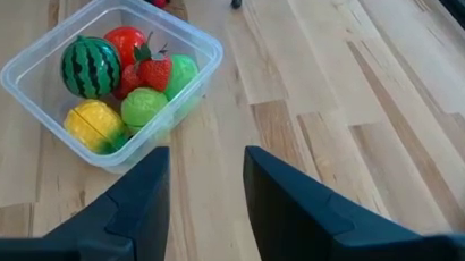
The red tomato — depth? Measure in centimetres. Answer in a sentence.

It's 39.6 cm away.

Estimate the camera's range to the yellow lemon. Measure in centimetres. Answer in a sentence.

I'd estimate 35.9 cm.

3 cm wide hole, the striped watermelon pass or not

No.

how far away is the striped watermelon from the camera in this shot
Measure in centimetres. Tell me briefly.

Close to 36.9 cm.

